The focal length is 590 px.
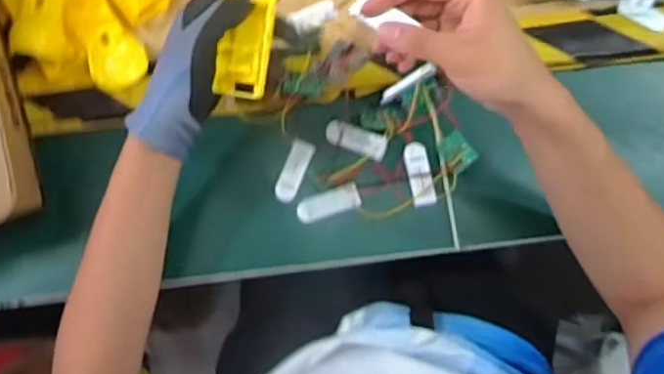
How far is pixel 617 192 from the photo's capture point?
0.46m

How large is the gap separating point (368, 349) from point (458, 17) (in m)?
0.30

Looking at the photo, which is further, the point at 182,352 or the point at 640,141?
the point at 182,352

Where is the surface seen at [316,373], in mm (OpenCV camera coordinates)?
(-14, 161, 519)

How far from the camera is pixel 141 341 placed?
0.50m

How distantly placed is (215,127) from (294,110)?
0.08 meters

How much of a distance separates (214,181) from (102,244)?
13.8 centimetres

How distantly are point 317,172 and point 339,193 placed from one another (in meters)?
0.03

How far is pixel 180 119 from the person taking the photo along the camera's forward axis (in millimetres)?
447

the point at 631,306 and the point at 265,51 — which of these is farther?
the point at 631,306

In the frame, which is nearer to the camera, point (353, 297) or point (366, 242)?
point (366, 242)

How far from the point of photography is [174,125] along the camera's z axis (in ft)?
1.47

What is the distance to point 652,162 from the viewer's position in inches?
23.10

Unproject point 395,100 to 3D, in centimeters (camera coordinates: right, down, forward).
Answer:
(5.9, -8.2, 56.0)

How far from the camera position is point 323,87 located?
0.56m

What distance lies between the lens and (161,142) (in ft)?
1.50

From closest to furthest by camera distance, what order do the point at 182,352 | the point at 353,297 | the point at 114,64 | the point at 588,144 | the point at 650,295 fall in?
the point at 588,144 < the point at 650,295 < the point at 114,64 < the point at 353,297 < the point at 182,352

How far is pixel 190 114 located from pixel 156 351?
0.88 meters

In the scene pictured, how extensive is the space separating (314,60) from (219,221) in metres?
0.18

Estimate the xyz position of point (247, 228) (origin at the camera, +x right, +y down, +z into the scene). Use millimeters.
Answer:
(-82, 41, 575)

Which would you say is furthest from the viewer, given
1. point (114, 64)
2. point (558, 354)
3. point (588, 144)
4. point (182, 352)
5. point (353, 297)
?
point (182, 352)

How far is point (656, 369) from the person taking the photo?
1.381ft

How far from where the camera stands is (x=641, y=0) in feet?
1.91
